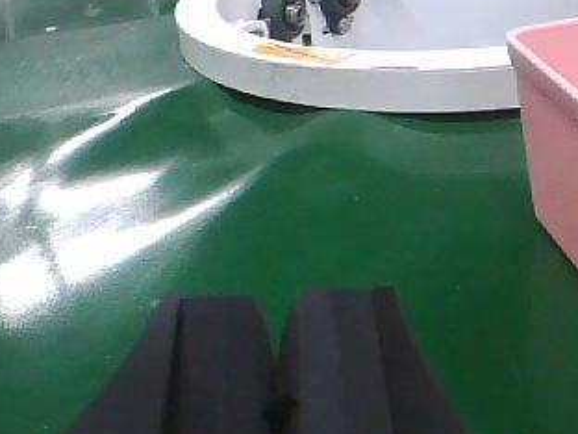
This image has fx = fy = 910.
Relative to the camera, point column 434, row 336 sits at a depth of 41cm.
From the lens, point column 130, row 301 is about 47cm away.
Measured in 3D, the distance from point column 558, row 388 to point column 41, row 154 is 42cm.
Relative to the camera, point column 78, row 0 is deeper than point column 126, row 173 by 46cm.
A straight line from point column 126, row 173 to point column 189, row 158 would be 4cm long.
